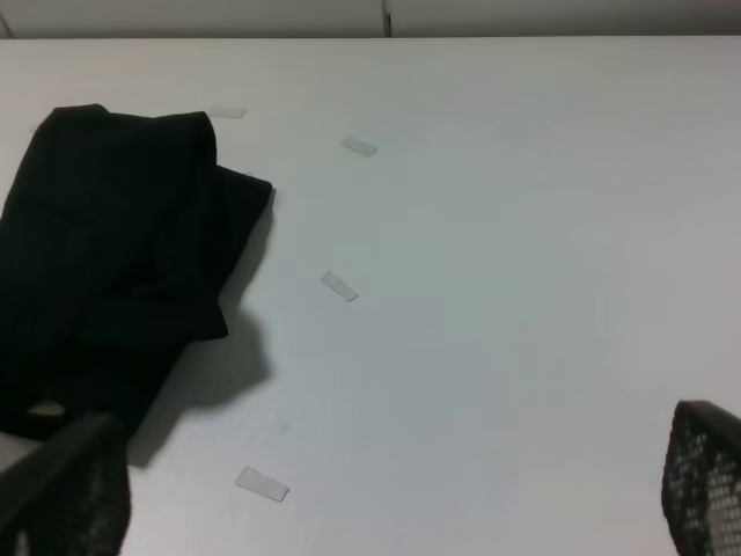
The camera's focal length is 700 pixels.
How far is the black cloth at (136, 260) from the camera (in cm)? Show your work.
Physical size ≈ 20.1 cm
Edge pixels: (136, 117), (136, 428)
Size in the image = 428 − 117 = 311 px
Distance from the camera = focal length × physical size / size in the image = 700 × 20.1 / 311 = 45.2 cm
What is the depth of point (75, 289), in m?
0.41
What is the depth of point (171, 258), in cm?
45.8
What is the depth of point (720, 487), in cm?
11.3
